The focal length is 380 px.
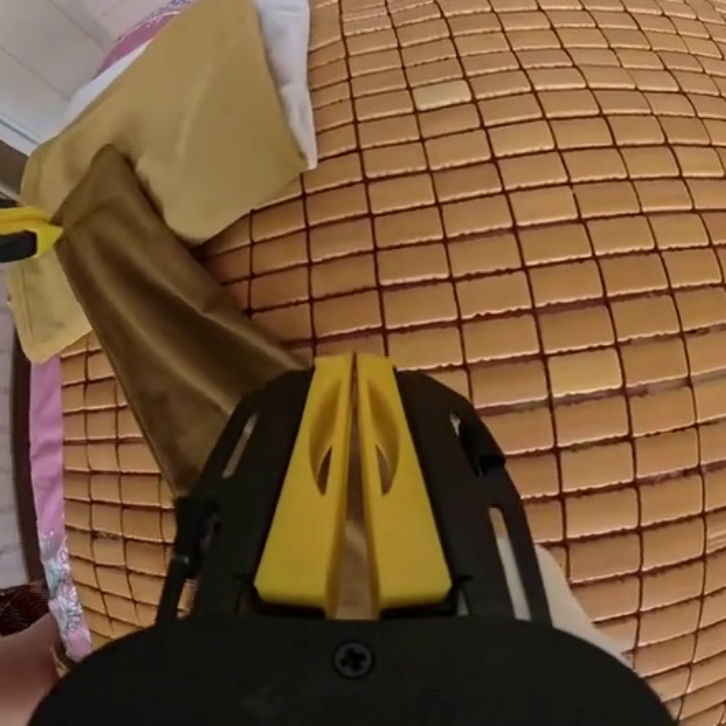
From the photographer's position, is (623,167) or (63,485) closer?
(623,167)

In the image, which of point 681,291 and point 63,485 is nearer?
point 681,291

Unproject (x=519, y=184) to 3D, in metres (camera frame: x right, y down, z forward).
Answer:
(0.097, -0.109, 0.209)

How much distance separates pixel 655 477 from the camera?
0.170m

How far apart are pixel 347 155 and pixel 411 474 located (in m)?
0.231

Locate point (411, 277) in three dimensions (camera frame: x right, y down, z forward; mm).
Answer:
(28, -50, 218)

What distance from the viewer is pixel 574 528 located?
0.587 ft

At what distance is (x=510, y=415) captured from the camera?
0.196 m

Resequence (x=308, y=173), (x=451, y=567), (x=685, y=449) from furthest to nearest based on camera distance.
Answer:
(x=308, y=173) → (x=685, y=449) → (x=451, y=567)

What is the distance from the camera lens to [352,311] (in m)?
0.224

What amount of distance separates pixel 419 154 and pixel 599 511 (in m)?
0.240

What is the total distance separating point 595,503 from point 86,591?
1.279ft

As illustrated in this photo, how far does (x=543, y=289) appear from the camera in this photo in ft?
0.653

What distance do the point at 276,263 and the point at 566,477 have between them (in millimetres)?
217

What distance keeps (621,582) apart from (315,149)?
0.334m

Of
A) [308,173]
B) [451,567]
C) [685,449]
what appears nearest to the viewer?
[451,567]

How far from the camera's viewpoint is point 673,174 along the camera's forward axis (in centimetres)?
18.4

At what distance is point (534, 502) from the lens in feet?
0.615

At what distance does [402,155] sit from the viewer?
23.0cm

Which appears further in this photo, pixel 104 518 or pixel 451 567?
pixel 104 518

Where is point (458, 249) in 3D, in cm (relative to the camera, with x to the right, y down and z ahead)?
(5.6, -6.6, 21.4)

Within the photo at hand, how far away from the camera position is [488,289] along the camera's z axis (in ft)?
0.679

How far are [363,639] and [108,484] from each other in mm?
292
